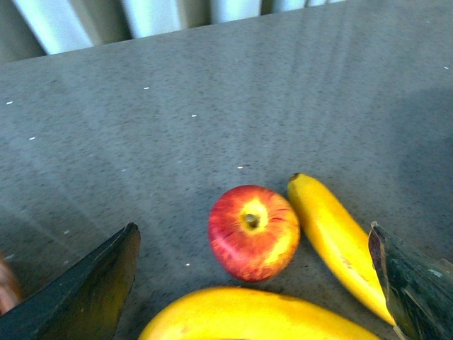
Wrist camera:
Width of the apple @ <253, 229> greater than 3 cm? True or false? True
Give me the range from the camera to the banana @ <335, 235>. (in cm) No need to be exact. That's 22 cm.
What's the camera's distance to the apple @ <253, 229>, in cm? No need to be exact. It's 20 cm away.
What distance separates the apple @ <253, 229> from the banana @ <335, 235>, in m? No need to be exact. Estimated: 0.07 m.
